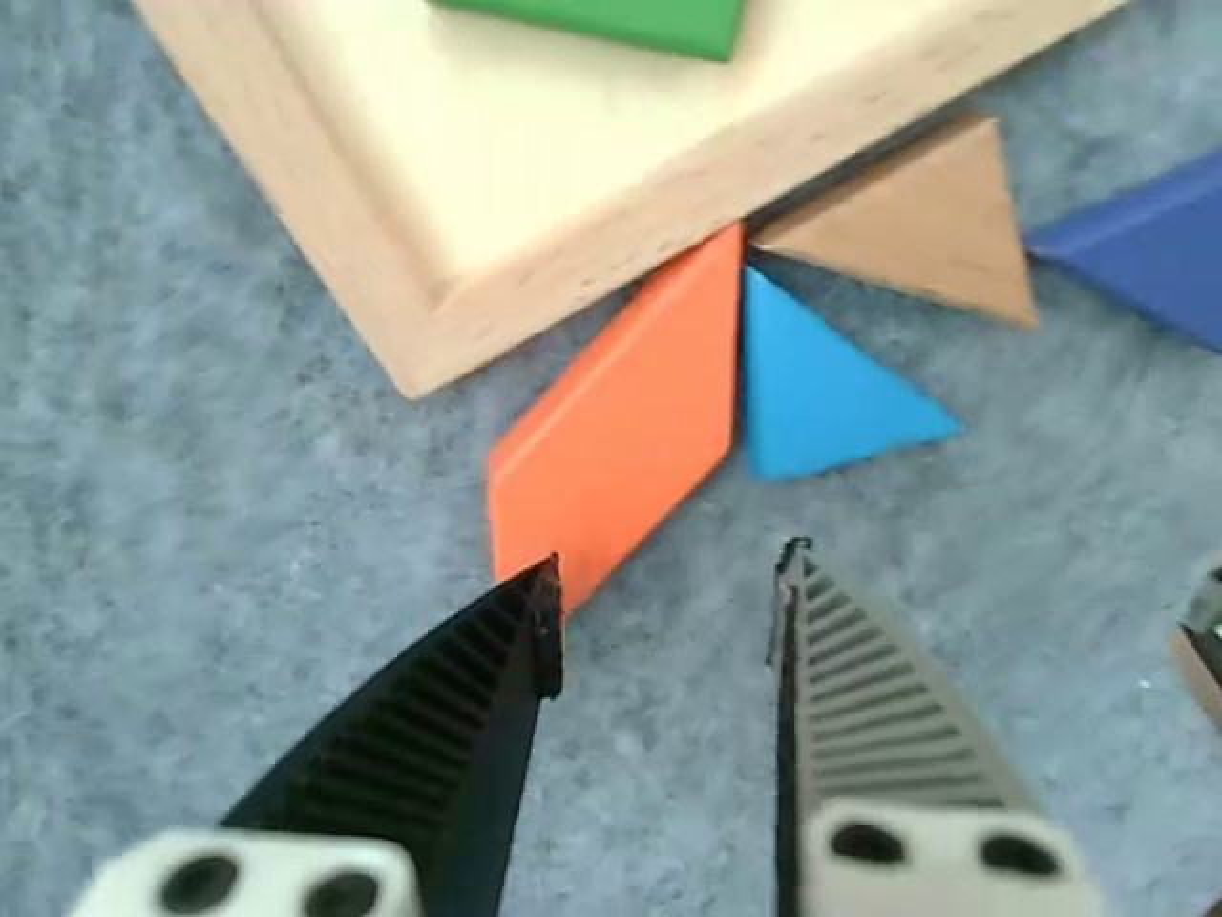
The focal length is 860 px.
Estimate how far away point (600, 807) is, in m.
0.166
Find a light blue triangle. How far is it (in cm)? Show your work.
Location: (823, 390)
Opposite edges: (760, 474), (854, 346)
Apparent size = sqrt((854 - 760)^2 + (474 - 346)^2) = 159 px
Real size: about 2.3 cm
Distance from the camera = focal length * real size / apparent size = 860 * 2.3 / 159 = 12.4 cm
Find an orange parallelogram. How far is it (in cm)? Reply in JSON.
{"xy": [621, 423], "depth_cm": 12.0}
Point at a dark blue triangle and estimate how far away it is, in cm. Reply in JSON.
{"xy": [1144, 239], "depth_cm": 12.7}
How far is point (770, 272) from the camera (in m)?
0.125
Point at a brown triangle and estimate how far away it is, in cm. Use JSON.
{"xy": [905, 220], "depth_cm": 11.7}
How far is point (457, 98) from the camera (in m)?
0.103
